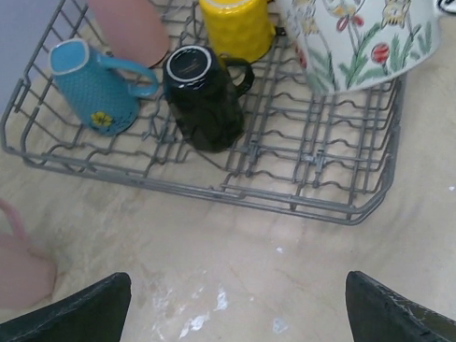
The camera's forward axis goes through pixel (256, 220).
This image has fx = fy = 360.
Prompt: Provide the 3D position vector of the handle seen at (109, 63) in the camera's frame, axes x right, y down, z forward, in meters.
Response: [-0.175, -0.188, 0.429]

